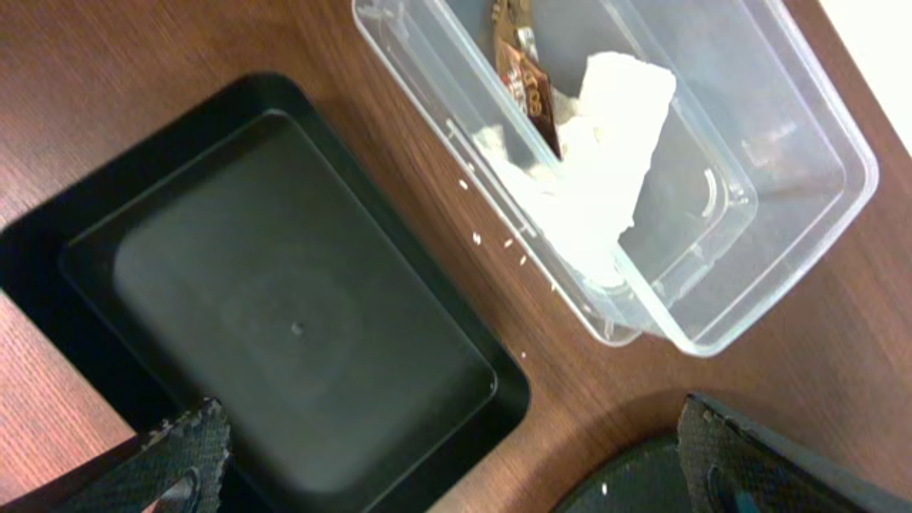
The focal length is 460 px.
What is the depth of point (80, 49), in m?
0.28
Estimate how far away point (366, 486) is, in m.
0.31
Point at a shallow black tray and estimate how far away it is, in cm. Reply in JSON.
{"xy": [223, 275], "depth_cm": 29.8}
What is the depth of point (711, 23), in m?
0.32
